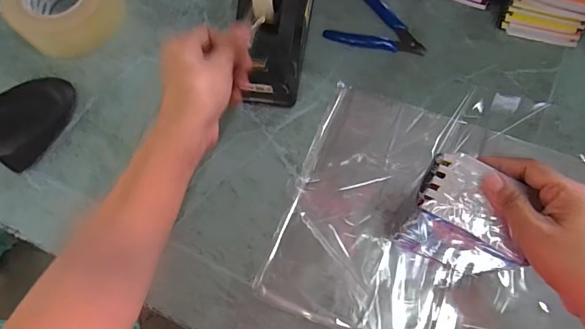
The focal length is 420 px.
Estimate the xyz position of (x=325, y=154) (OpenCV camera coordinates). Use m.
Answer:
(0.037, -0.011, 0.472)

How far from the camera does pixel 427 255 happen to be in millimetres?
434

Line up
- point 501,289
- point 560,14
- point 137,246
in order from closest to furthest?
point 137,246
point 501,289
point 560,14

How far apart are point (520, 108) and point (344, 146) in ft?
0.67

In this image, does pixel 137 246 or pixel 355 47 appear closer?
pixel 137 246

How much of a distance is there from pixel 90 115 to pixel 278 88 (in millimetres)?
241

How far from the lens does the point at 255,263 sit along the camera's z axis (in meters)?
0.45

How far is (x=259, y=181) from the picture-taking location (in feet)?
1.56

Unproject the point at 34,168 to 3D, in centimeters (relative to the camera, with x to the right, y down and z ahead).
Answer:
(-29.1, 0.5, 49.0)

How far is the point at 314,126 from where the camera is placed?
49.2 cm

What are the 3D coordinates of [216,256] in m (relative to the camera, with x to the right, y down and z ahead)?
(-0.079, 0.097, 0.450)

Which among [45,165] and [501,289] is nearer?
[501,289]

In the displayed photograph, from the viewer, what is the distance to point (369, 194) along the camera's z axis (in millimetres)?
461

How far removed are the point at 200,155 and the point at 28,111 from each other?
27.1 centimetres

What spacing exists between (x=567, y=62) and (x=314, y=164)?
330mm

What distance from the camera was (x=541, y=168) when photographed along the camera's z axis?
0.978 feet

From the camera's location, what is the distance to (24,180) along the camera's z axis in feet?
1.59

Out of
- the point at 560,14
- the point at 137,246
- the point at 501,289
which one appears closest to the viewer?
the point at 137,246

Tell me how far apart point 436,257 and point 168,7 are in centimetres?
45.5

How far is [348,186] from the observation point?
46.4 centimetres

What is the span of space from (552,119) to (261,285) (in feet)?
1.22

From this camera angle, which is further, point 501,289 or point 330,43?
point 330,43

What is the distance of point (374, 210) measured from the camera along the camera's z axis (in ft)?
1.50
